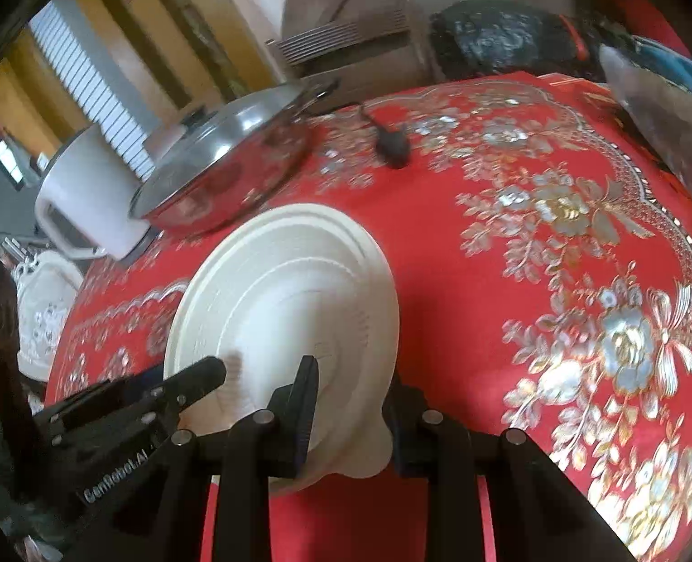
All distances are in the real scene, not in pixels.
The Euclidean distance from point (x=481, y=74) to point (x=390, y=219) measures 41 cm.
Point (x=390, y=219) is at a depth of 20 cm.
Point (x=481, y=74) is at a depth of 35 cm.
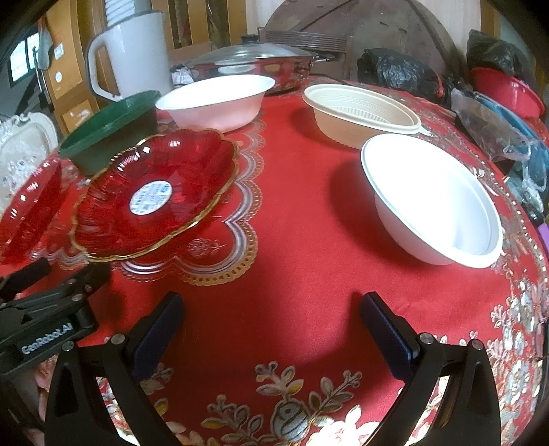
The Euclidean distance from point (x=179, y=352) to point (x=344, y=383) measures 9 cm.
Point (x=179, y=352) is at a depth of 10 cm.
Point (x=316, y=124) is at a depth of 25 cm.
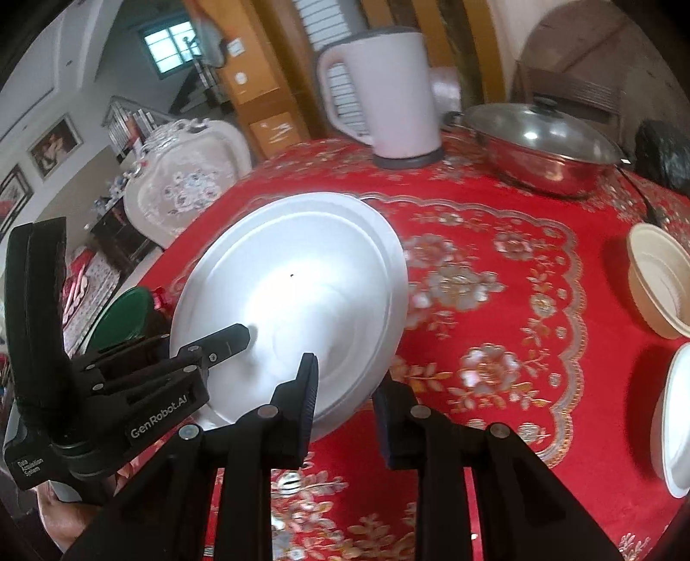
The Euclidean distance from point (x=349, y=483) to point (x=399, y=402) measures 12 cm.
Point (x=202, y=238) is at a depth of 47 cm.
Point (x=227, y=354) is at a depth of 15 cm.
